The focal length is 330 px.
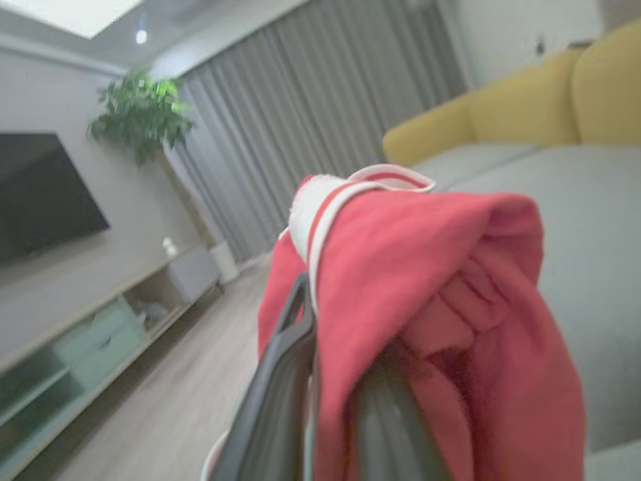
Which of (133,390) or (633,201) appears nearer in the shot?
(633,201)

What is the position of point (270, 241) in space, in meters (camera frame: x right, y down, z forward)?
(-0.548, 0.015, 3.645)

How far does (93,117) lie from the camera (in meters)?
2.668

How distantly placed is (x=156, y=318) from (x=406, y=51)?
315.5 cm

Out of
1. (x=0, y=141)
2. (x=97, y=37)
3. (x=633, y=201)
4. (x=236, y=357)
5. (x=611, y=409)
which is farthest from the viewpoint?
(x=97, y=37)

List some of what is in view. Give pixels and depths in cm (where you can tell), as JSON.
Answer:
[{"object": "green plant", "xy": [139, 114], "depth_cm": 261.8}, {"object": "garment", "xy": [433, 280]}]

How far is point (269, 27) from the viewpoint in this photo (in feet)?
10.535

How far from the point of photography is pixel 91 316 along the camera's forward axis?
5.376 feet

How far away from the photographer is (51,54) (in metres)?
2.454

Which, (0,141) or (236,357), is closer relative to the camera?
(236,357)

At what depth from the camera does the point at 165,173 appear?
9.799ft

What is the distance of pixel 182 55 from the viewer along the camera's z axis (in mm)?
3276

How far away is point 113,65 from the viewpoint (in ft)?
10.122

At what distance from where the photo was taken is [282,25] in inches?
125.70

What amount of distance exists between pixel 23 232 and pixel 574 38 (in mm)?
2949

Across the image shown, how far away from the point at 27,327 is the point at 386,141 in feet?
8.836

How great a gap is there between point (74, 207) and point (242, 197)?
177.2cm

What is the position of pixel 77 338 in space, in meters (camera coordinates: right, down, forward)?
(-1.163, 0.469, 1.536)
